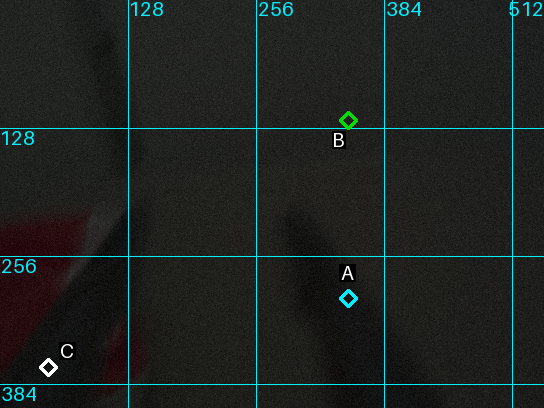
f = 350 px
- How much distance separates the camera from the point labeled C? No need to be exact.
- 5 cm
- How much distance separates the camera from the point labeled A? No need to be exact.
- 8 cm
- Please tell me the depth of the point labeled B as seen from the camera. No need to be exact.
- 68 cm
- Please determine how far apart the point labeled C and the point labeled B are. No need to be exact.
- 68 cm
